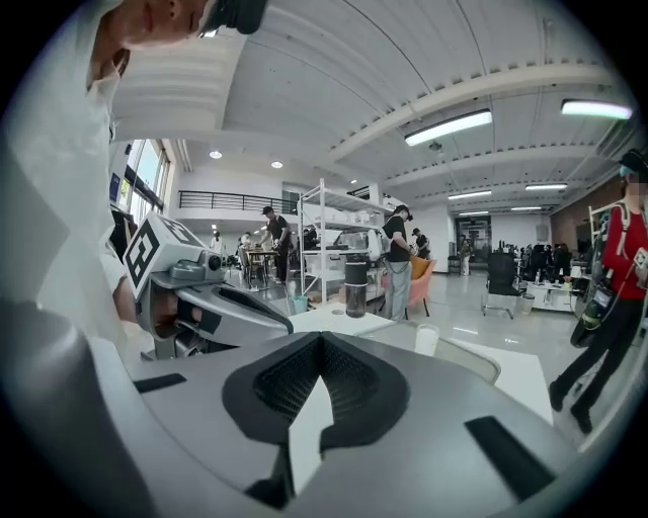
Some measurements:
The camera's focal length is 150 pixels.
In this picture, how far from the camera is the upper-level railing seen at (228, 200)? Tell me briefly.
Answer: Depth: 22 ft.
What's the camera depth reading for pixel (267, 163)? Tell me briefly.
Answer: About 22 ft from the camera.
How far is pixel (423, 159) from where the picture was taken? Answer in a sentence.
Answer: It's 9 ft away.
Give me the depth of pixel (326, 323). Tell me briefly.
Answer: Estimated at 2 ft.
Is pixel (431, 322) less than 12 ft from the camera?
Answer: yes
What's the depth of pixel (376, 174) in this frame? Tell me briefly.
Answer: Somewhere near 12 ft.
